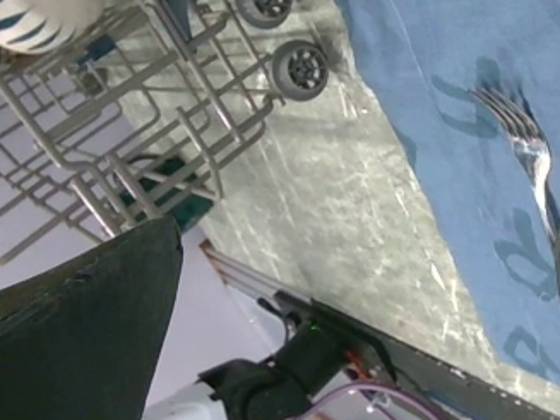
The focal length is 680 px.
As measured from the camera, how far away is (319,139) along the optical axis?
1.567 feet

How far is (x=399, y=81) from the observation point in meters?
0.34

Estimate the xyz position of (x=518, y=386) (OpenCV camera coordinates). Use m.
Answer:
(0.173, 0.129, 0.479)

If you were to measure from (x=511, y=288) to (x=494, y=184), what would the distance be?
0.09m

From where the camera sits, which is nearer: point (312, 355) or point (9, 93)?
point (9, 93)

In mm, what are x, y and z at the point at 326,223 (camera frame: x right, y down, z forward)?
(40, 11, 568)

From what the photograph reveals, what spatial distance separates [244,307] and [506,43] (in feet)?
2.61

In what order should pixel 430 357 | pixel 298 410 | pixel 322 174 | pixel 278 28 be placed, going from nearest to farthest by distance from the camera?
pixel 278 28, pixel 322 174, pixel 430 357, pixel 298 410

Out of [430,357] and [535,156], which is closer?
[535,156]

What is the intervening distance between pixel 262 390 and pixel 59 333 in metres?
0.60

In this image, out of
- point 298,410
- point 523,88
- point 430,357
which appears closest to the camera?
point 523,88

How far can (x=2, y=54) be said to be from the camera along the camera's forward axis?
19.52 inches

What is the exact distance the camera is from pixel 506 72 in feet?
0.91

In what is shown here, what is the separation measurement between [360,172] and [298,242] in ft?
0.69

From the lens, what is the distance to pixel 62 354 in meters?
0.11

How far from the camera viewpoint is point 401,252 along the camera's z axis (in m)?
0.49

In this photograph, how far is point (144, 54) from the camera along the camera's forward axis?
63.4 centimetres

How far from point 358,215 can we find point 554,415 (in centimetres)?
20.1

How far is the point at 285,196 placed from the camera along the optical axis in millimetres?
603

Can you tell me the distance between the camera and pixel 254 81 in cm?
49.2

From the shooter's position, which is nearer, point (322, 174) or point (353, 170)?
point (353, 170)

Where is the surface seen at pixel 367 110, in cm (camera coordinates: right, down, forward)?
(5.3, -6.0, 40.0)

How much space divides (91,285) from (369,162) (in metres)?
0.34
